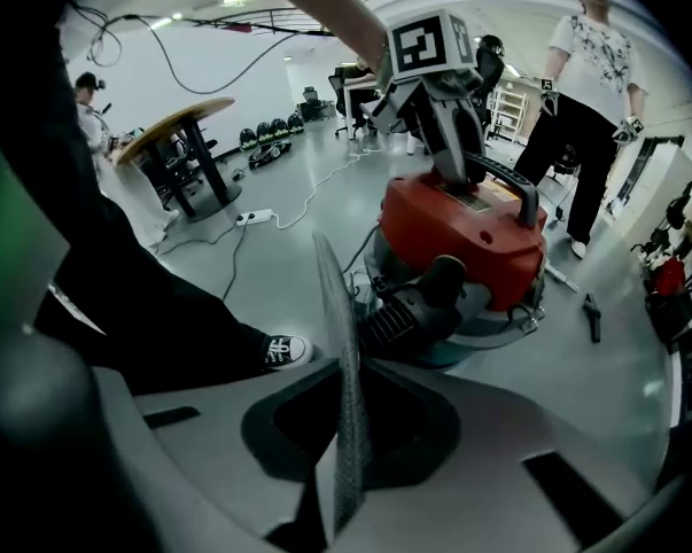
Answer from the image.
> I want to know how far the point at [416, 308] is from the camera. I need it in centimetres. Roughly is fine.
13 centimetres
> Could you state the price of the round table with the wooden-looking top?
The photo cannot show its price.
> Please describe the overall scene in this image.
A wide-angle camera on a gripper looks across a bright indoor room with a smooth grey floor, where a red machine with a black handle stands in front of the gripper. A second gripper bearing a black-and-white marker cube reaches down to the machine, and several people are present around the room. A round table, chairs, cables and assorted equipment can be seen in the background.
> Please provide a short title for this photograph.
Gripper Camera View of an Indoor Workspace
